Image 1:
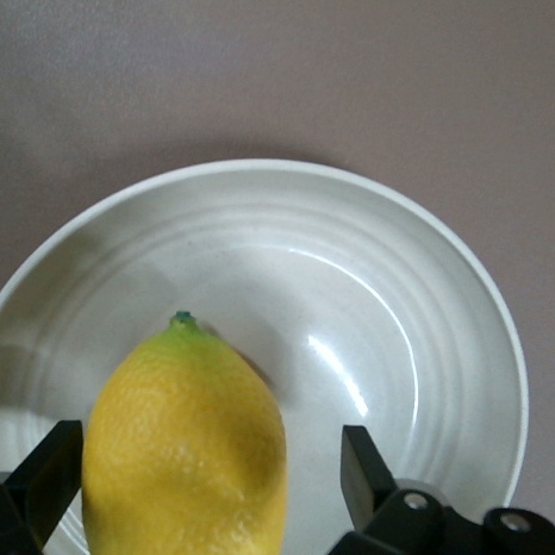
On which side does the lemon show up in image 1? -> left
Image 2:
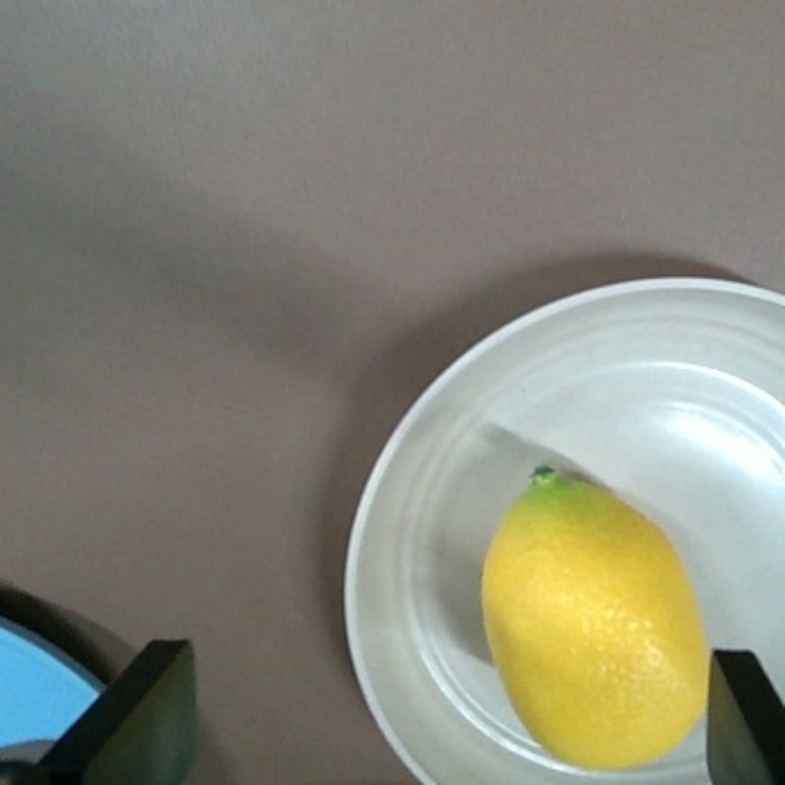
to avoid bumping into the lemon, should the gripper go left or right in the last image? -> left
